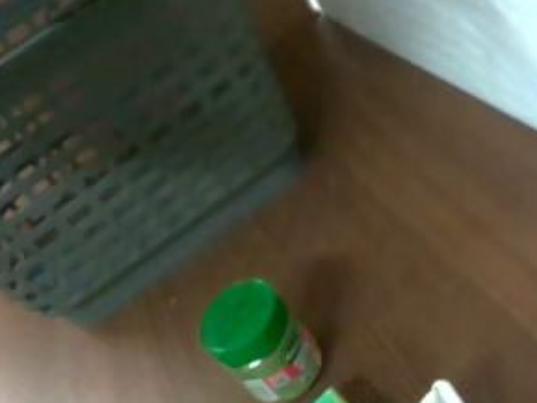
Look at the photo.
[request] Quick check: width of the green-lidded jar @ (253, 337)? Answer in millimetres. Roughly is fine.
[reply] 59 millimeters
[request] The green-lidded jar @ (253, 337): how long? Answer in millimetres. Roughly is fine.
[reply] 100 millimeters
